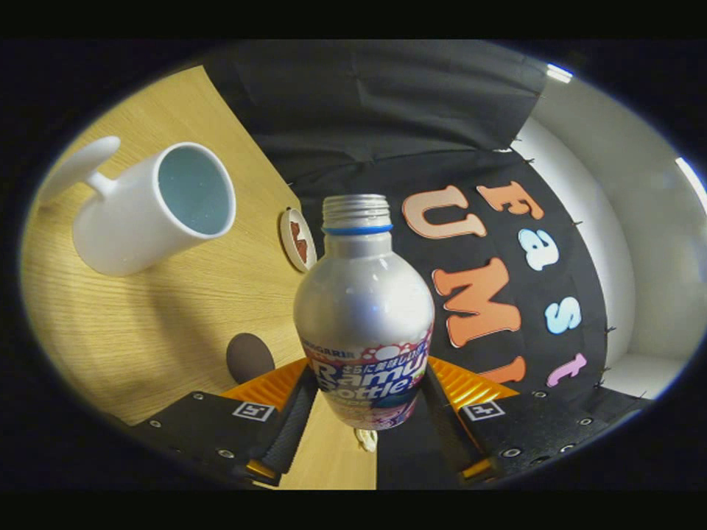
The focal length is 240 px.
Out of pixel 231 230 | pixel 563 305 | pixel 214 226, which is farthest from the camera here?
pixel 563 305

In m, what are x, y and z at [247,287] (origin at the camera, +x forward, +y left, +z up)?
(0.310, 0.146, -0.034)

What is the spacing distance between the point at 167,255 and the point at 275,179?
0.513 m

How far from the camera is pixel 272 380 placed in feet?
0.349

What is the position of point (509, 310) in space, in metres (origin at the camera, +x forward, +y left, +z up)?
(0.715, -0.552, -0.180)

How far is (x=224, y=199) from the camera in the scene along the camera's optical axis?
0.491 feet

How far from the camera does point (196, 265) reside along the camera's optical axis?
0.207 meters

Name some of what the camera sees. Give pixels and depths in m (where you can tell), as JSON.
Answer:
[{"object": "white wall", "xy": [635, 243]}, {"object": "wooden table", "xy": [128, 331]}, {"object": "black cloth wall", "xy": [386, 110], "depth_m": 0.670}, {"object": "small round coaster", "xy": [297, 238]}, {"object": "silver bottle", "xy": [364, 309], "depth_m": 0.088}, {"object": "white cup", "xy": [154, 209]}]

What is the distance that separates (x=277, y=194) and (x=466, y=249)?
2.151ft

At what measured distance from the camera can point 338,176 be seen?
0.887 meters

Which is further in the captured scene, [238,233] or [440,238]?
[440,238]

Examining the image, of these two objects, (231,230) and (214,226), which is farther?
(231,230)

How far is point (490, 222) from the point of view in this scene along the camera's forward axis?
2.649 feet

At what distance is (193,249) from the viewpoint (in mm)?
208

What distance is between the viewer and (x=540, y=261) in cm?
73.4

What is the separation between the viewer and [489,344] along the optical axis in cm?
70.0

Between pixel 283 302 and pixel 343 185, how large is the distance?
64.1 centimetres

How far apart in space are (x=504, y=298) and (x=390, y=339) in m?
0.830
